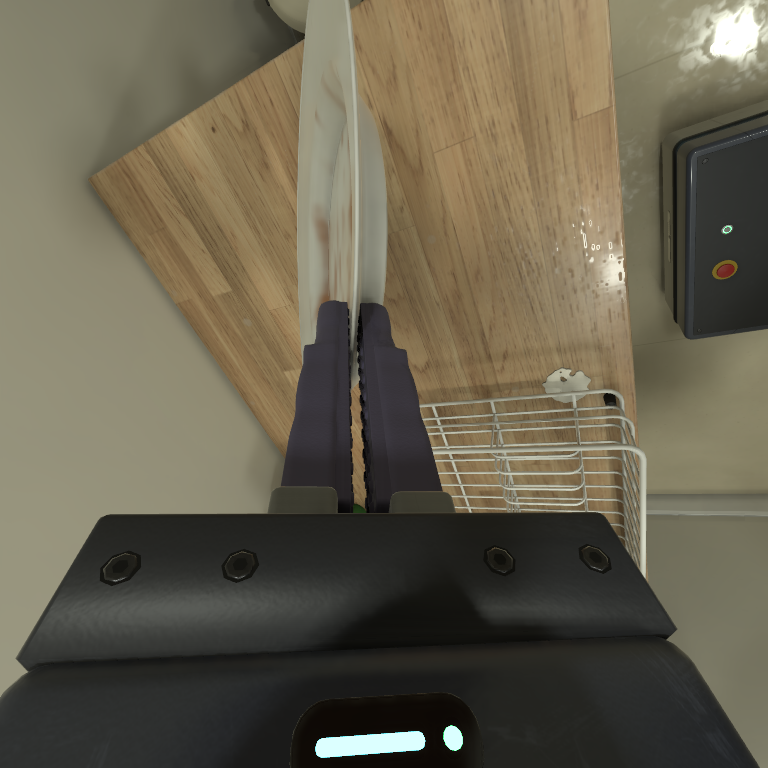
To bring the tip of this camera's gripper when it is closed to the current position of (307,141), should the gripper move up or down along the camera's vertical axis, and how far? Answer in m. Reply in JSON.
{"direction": "up", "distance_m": 0.140}

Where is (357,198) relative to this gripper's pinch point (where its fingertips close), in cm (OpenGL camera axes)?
(0.5, 2.7, 5.0)

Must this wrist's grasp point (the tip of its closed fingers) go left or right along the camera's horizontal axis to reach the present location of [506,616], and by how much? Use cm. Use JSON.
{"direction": "right", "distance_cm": 2.9}

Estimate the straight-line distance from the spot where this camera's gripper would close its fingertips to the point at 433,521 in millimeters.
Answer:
115

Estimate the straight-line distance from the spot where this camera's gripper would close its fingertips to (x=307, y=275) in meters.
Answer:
0.176

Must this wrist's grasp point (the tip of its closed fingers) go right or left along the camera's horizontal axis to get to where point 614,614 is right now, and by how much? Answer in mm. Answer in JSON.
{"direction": "right", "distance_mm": 44}

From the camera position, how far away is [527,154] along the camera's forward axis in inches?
15.06

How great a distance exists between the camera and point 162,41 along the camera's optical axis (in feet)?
2.254

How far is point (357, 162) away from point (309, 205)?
203 mm

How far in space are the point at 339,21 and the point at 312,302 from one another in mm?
192

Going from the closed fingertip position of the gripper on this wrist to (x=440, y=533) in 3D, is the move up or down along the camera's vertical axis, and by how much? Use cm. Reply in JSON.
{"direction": "down", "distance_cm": 4.9}

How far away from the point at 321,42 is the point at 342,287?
0.120 meters

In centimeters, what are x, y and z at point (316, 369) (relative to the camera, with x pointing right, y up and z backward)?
(-1.9, 0.4, -11.5)

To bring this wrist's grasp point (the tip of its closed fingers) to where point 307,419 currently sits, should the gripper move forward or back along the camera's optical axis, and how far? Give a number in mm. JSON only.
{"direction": "back", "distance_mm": 69}

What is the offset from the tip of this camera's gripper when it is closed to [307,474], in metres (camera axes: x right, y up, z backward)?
(-0.003, -0.045, 0.084)

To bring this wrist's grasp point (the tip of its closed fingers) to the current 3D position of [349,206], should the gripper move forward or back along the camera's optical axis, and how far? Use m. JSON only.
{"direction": "forward", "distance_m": 0.055}

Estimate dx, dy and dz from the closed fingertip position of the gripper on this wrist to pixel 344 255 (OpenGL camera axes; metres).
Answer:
(-0.011, 0.051, -0.075)

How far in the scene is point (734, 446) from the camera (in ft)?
4.980

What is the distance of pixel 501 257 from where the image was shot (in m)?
0.448

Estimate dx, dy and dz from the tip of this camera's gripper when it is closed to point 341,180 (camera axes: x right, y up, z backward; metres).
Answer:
(-0.013, 0.096, -0.075)
